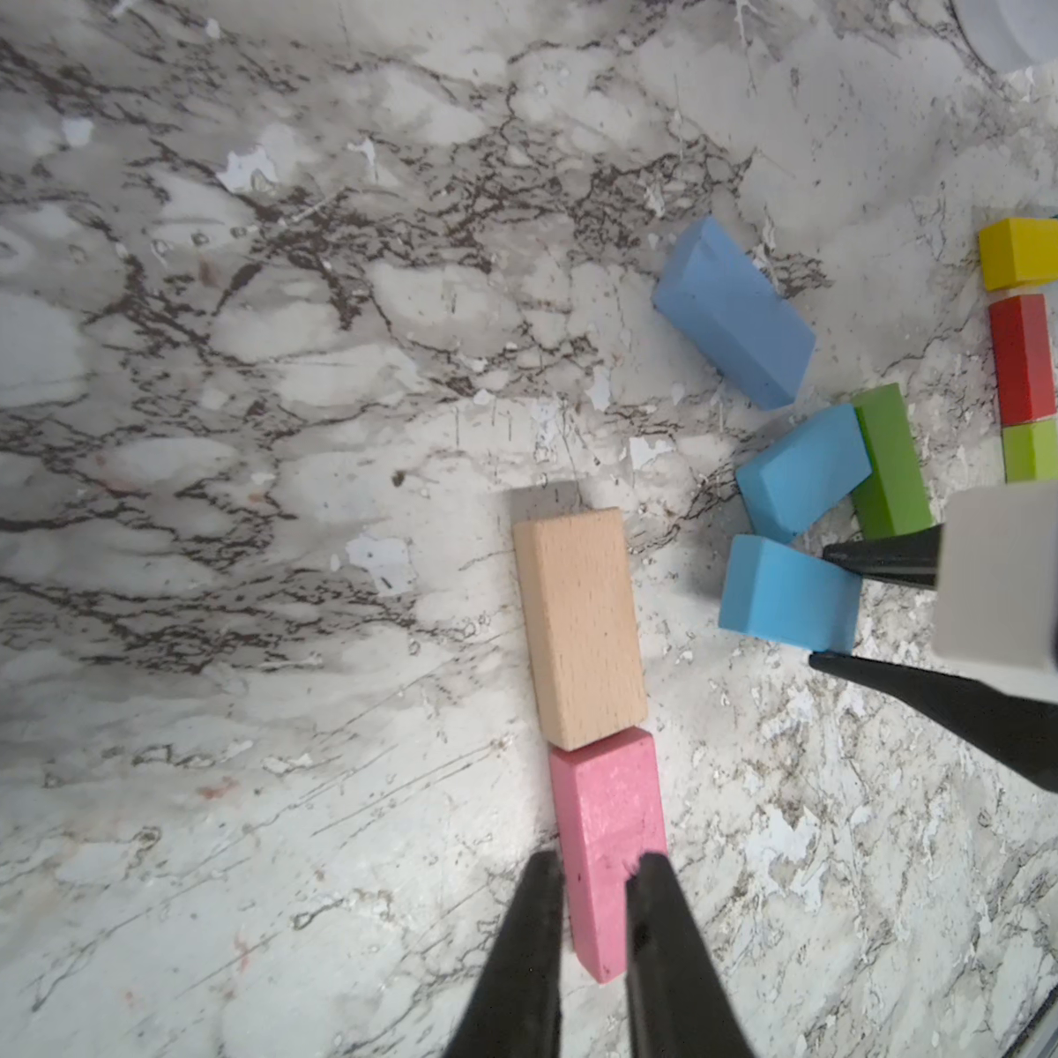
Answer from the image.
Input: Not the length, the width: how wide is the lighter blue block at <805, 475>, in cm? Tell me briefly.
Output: About 3.2cm.
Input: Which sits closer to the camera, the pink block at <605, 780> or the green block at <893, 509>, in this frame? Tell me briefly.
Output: It looks like the pink block is nearer.
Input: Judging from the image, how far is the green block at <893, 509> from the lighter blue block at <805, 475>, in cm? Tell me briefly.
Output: 5.4cm
